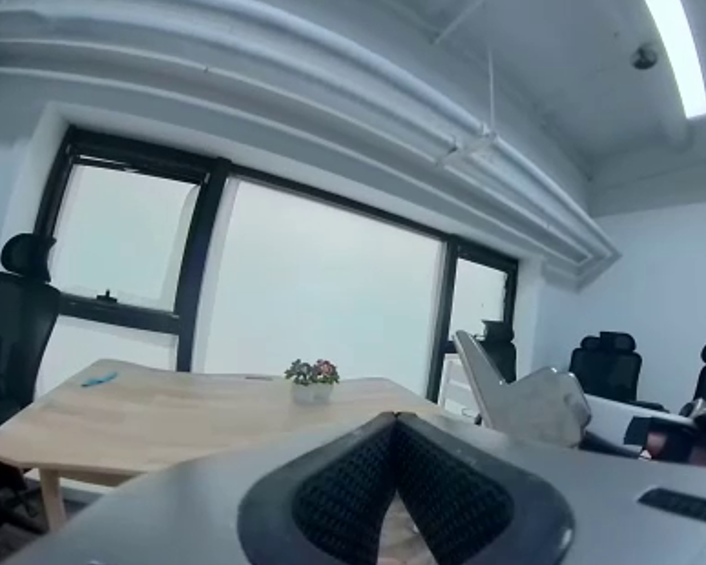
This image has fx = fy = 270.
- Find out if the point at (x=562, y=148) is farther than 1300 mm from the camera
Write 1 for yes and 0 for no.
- 1
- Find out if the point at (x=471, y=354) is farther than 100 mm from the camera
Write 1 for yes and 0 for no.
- 1
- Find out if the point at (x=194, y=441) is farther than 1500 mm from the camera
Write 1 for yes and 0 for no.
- 0
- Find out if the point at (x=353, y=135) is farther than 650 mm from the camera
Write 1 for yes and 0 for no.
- 1
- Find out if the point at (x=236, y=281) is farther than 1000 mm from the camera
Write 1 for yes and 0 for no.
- 1
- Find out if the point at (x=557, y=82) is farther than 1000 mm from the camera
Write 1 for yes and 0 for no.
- 1
